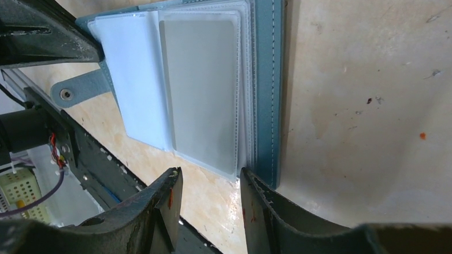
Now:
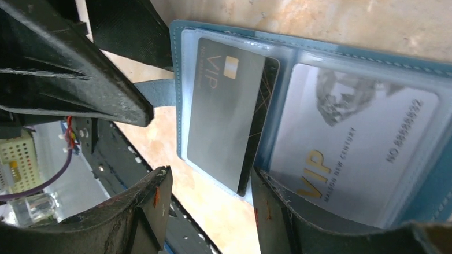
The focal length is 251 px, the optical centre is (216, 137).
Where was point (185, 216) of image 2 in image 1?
hidden
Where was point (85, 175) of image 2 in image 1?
[76, 190]
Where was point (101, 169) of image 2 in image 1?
[85, 178]
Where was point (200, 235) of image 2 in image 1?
hidden
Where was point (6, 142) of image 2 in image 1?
[10, 183]
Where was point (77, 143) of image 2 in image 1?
[65, 162]
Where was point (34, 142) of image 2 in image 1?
[36, 179]
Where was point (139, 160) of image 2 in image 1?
[110, 158]
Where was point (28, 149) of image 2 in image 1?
[31, 187]
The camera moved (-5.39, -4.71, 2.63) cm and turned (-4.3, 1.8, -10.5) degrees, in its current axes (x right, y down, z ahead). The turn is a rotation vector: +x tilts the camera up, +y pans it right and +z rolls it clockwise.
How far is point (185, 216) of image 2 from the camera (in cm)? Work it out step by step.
Same point in image 1: hidden, so can't triangulate
Estimated depth ~ 23.3 cm
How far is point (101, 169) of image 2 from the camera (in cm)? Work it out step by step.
Same point in image 1: (85, 178)
Lens distortion: small
Without the rotation = (85, 178) rotated by (4.3, -1.8, 10.5) degrees = (72, 134)
Parallax in y = 134 - 169 = -35 px
Pixels from centre = 134 - 137 = -3 px
Depth = (focal length * move down - pixels from centre * move ahead) / parallax = (251 * (-4.71) - (-3) * 2.63) / (-35) = (-1182.21 - (-7.89)) / (-35) = -1174.32 / (-35) = 33.6 cm
